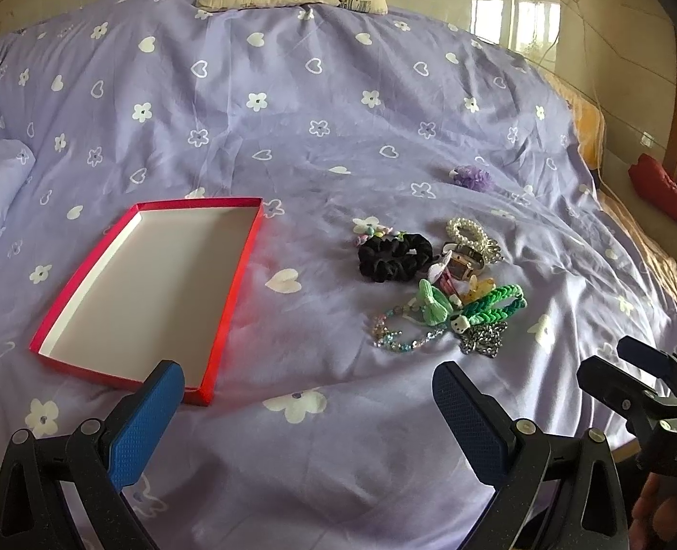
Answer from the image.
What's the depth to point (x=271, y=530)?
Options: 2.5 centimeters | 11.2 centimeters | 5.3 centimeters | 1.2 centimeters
11.2 centimeters
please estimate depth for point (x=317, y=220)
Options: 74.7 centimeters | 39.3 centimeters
39.3 centimeters
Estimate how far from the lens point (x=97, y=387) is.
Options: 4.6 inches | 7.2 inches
7.2 inches
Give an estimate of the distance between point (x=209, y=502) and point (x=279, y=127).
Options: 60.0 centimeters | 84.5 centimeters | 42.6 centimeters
60.0 centimeters
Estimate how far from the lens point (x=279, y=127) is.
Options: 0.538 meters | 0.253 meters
0.538 meters
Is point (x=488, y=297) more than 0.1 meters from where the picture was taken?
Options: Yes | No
Yes
